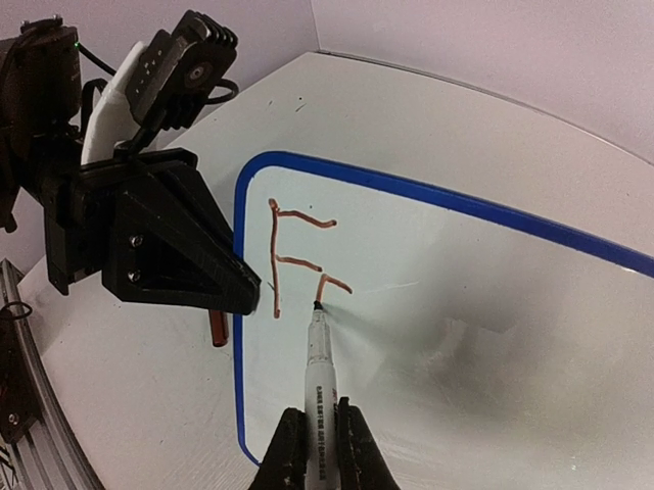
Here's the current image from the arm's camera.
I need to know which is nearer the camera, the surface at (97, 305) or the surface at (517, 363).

The surface at (517, 363).

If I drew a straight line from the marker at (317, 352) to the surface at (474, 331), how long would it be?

Roughly 0.055 m.

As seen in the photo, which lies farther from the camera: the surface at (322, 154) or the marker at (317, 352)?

The surface at (322, 154).

